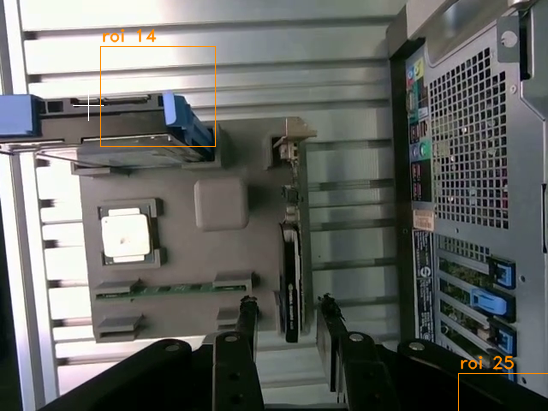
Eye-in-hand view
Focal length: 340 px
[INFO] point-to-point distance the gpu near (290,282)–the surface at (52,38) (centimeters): 32.2
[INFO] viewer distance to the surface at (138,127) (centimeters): 17.2
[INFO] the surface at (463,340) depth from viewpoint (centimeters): 27.7
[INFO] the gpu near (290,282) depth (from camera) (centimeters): 25.6
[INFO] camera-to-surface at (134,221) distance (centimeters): 30.7
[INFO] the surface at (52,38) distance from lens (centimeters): 32.1
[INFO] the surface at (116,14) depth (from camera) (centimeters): 32.0
